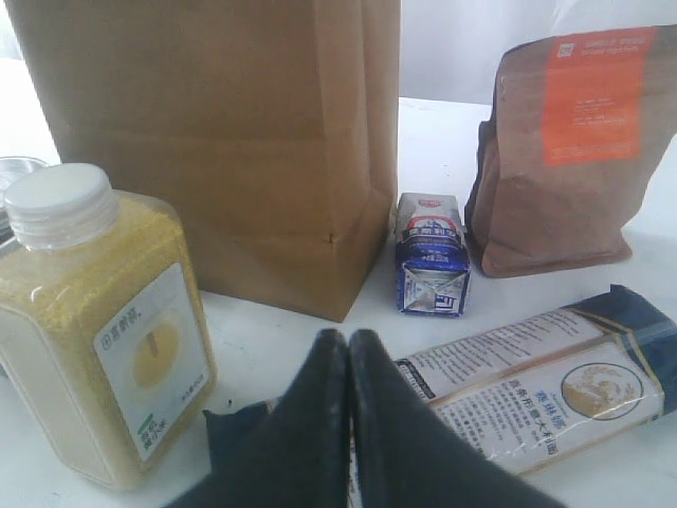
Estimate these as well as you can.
distance camera the bottle at (101,319)
[inches]
=> approx. 8.8 inches
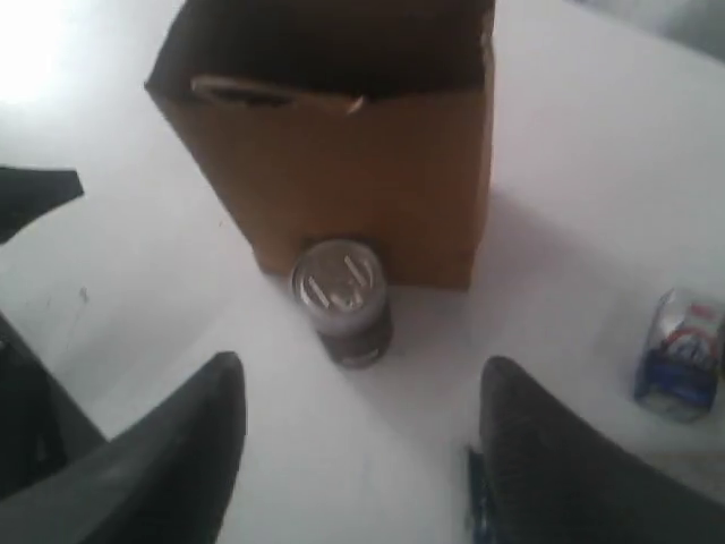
distance camera the can at (342,297)
[inches]
=> approx. 16.2 inches
